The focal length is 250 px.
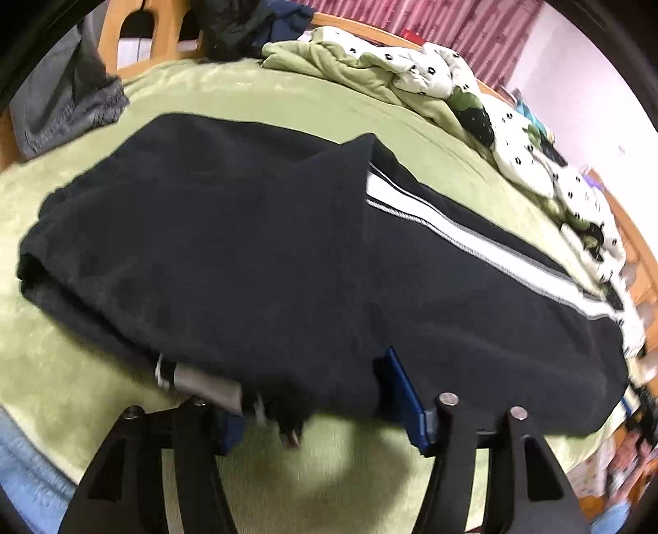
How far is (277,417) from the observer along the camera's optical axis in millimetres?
96

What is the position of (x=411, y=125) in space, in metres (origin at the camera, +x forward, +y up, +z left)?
(0.475, 0.370, -0.200)

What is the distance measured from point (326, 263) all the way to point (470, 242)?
0.564 ft

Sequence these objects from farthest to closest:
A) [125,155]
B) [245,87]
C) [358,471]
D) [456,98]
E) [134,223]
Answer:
1. [456,98]
2. [245,87]
3. [125,155]
4. [134,223]
5. [358,471]

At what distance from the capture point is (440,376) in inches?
5.13

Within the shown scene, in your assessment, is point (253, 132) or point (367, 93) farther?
point (367, 93)

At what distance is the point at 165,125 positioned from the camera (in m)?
0.182

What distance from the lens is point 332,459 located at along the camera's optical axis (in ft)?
0.324

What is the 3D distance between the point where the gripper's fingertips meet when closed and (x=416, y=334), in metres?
0.056

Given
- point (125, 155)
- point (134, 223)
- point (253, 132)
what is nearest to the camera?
point (134, 223)

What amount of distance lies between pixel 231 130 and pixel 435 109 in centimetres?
66.2

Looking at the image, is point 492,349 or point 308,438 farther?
point 492,349

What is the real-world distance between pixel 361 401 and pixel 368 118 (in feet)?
1.587

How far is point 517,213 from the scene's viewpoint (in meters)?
0.412

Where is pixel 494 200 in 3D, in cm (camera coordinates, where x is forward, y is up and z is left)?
(38.4, 16.2, -32.4)

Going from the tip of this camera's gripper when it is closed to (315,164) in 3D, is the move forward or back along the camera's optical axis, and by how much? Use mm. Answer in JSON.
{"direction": "forward", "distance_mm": 43}

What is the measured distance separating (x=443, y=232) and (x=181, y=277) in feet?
0.698

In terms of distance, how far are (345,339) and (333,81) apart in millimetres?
772

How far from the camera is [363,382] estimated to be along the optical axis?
4.11 inches

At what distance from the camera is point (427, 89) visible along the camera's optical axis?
20.38 inches

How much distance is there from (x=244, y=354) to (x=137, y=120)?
1.201 feet

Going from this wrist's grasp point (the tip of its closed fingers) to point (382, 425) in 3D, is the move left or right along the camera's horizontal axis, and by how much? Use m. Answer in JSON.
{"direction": "right", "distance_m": 0.030}

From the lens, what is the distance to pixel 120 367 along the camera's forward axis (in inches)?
3.42

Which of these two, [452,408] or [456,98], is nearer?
[452,408]

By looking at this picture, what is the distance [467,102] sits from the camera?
517mm

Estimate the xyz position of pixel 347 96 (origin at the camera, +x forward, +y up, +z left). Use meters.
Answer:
(0.484, 0.454, -0.054)

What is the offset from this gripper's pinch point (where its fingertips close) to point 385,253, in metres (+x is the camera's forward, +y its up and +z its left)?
(0.040, 0.057, -0.042)
